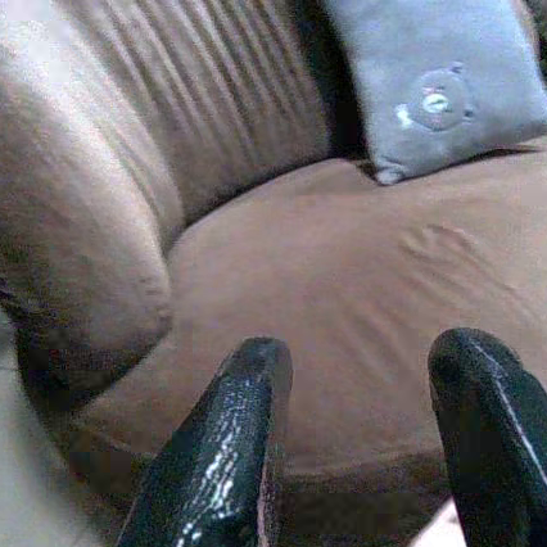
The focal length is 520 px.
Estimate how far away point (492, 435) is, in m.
0.071
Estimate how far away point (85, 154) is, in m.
0.421
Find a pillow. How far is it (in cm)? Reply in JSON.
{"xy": [451, 90], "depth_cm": 64.7}
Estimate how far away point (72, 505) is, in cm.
78.7
